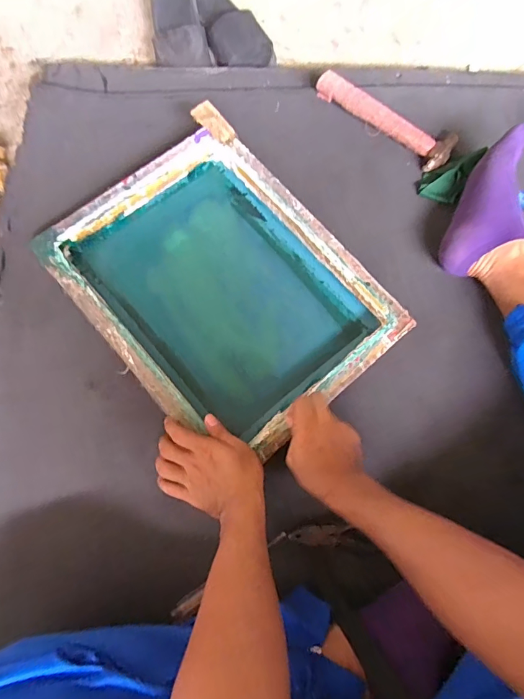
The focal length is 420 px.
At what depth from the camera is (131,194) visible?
64.4cm

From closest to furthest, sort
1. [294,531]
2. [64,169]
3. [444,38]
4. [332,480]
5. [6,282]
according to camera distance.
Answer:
1. [332,480]
2. [294,531]
3. [6,282]
4. [64,169]
5. [444,38]

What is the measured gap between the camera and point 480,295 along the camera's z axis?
639 millimetres

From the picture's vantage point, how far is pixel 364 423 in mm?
589

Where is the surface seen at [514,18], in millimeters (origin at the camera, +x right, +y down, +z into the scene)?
(548, -719, 907)

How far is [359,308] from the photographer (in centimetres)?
64.2

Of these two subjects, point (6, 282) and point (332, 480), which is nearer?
point (332, 480)

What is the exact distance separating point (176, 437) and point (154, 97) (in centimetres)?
60.9

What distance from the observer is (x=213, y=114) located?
0.67m

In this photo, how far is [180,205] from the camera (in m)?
0.68

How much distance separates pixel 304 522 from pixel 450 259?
0.44 m

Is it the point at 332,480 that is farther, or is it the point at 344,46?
the point at 344,46

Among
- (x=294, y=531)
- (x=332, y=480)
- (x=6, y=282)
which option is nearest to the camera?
(x=332, y=480)

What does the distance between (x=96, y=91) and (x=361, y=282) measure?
57.7cm

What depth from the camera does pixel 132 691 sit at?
0.39 metres

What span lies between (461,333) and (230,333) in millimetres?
345

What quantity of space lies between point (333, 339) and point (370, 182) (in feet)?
0.98

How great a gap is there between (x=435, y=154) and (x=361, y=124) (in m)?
0.14

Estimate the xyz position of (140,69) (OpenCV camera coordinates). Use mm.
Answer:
(-224, -514, 768)

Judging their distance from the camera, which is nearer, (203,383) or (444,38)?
(203,383)

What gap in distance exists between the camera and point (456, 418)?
22.84 inches

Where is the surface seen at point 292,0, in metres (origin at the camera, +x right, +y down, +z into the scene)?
(0.064, -0.727, 0.869)

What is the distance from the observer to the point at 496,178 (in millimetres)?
611
